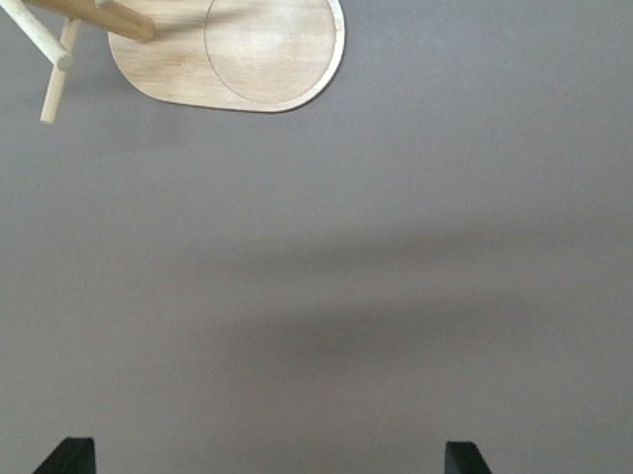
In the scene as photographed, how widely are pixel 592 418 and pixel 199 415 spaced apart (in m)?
0.39

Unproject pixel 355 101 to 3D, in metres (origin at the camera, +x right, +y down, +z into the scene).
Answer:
(0.035, -0.123, 0.540)

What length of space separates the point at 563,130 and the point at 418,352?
0.805 feet

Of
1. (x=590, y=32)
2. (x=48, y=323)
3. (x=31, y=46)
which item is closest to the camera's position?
(x=590, y=32)

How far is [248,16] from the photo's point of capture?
1.729 ft

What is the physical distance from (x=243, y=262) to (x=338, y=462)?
229 mm

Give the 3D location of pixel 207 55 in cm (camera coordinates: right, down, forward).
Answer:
(-10.0, -16.6, 53.8)

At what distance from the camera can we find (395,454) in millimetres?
602

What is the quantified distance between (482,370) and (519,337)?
0.05 meters

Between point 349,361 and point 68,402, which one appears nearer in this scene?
point 349,361

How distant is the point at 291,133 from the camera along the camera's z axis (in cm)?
55.0

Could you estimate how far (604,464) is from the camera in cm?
58.3

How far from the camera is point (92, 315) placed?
0.60 metres

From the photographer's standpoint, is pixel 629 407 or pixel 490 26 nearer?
pixel 490 26

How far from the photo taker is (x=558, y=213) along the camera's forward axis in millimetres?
542

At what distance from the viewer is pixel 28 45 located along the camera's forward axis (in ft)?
1.83

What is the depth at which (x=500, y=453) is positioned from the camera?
0.59 m

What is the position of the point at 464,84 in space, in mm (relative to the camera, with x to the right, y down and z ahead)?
(132, -136, 528)

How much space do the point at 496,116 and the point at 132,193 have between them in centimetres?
35.0

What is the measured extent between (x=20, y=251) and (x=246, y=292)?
0.779 ft

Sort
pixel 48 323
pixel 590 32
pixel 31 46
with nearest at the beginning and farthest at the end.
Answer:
pixel 590 32 → pixel 31 46 → pixel 48 323

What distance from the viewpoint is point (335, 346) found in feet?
1.92

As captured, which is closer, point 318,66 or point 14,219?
point 318,66
